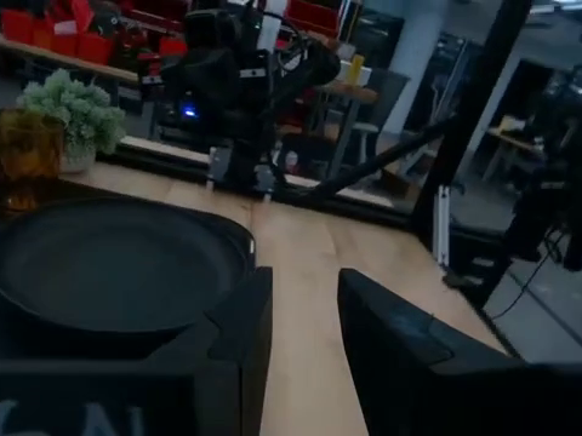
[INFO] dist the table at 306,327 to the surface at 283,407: 11.5cm.
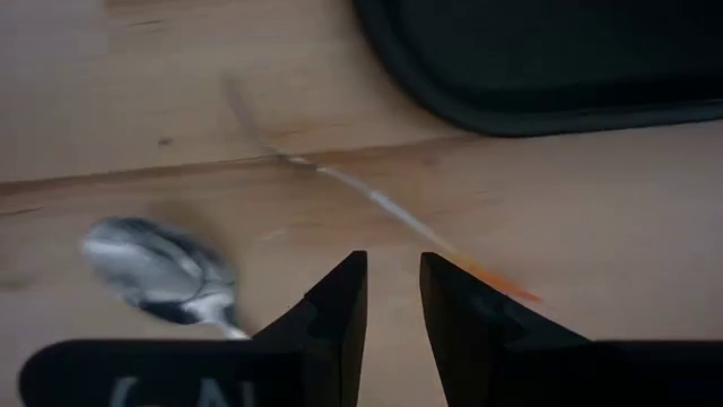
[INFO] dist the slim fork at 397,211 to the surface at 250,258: 7.0cm.
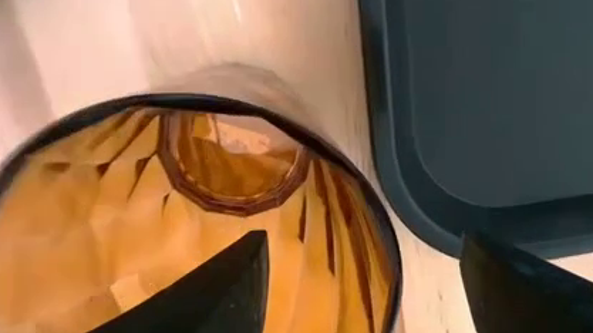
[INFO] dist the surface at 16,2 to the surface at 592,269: 29.6cm.
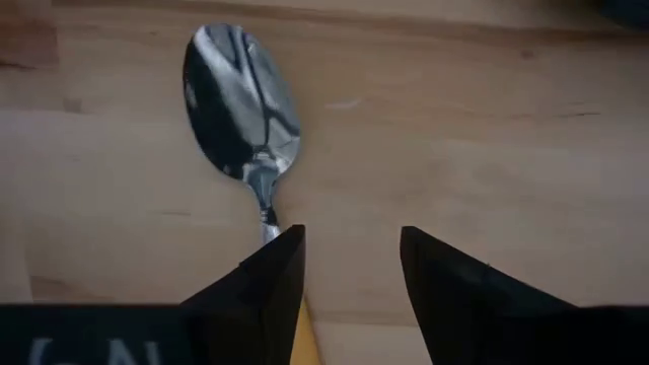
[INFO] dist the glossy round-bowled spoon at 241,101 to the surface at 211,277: 8.6cm.
